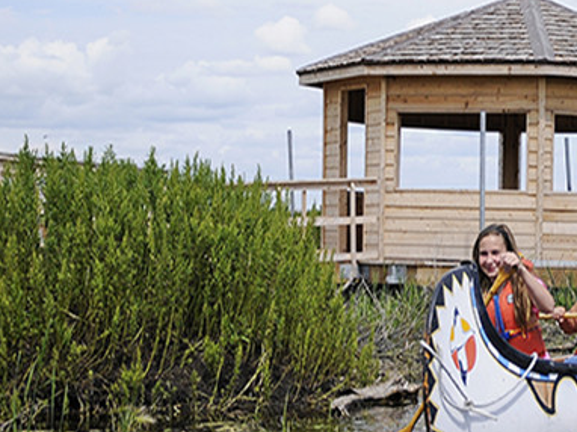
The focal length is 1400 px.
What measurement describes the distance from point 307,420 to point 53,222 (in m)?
2.69

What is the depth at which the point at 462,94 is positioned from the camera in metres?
21.0

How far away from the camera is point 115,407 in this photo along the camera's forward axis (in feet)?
36.7

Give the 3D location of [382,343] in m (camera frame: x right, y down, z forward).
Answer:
(1.02, 1.38, 15.08)

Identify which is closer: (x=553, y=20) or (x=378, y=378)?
(x=378, y=378)

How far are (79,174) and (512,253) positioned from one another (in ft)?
14.7

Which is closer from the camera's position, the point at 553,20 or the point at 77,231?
the point at 77,231

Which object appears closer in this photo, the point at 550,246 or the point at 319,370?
the point at 319,370

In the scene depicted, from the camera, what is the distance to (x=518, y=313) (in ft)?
30.7

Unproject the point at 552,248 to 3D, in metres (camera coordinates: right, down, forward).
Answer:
(3.97, 0.49, 20.84)

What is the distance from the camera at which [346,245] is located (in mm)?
21746

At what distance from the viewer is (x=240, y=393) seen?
38.8ft

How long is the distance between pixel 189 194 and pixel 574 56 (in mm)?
9755

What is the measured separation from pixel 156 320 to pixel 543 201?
10.5 meters

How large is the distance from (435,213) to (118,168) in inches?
355

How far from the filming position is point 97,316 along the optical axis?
1131 centimetres

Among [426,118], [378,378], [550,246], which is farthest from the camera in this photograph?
[426,118]

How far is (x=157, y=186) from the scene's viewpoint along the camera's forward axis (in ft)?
40.8

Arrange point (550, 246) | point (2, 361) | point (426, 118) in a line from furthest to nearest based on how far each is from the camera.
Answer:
1. point (426, 118)
2. point (550, 246)
3. point (2, 361)

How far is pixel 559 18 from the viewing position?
23.1 m

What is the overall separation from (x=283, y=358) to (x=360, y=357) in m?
0.93

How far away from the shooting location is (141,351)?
11.6 metres

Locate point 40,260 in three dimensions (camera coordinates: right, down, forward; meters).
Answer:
(-1.96, 0.35, 11.18)
